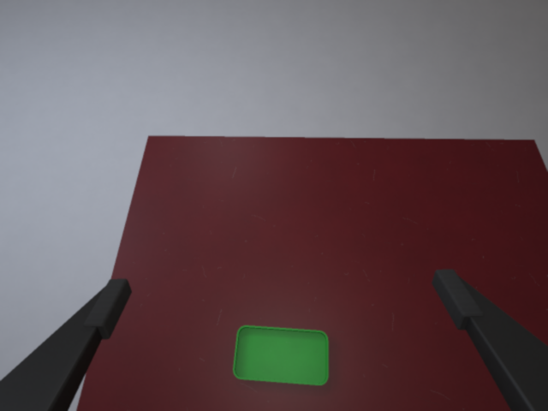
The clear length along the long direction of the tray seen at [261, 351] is 11.3 cm.
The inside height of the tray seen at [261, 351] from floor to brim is 0.8 cm.
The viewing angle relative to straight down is 28°.
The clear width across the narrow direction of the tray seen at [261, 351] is 5.8 cm.
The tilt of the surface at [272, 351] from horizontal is 0°.
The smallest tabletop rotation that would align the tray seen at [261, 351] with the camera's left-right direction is 4°.
